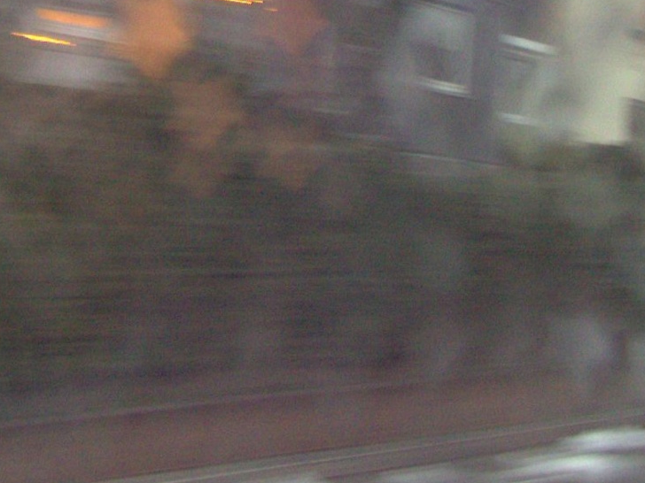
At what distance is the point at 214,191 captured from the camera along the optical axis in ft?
21.3

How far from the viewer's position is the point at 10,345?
18.5ft

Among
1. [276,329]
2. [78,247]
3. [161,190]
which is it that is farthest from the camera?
[276,329]

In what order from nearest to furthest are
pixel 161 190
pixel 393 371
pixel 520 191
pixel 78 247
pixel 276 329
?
pixel 78 247 < pixel 161 190 < pixel 276 329 < pixel 393 371 < pixel 520 191

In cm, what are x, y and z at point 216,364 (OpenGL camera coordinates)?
(-79, -88, -654)

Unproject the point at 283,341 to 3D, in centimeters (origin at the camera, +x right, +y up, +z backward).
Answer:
(-31, -75, -684)

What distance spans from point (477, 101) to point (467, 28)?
3.29 ft

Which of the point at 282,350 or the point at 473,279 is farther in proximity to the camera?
the point at 473,279

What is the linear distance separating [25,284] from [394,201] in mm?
3157

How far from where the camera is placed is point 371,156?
7.36 meters

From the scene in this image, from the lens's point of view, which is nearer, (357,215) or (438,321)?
(357,215)

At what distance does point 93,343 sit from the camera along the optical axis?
5926 mm

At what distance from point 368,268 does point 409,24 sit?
584 cm

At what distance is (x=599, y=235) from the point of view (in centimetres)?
866

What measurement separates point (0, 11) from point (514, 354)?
5.27 meters

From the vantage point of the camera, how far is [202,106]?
6.49 m

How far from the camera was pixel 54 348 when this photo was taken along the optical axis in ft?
18.8

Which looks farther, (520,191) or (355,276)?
(520,191)

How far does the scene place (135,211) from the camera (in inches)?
242

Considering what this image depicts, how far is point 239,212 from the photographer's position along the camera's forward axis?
652 cm

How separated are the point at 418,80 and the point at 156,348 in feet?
22.8

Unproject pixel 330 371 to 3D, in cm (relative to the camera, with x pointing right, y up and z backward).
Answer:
(5, -101, -710)

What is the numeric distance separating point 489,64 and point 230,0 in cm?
669
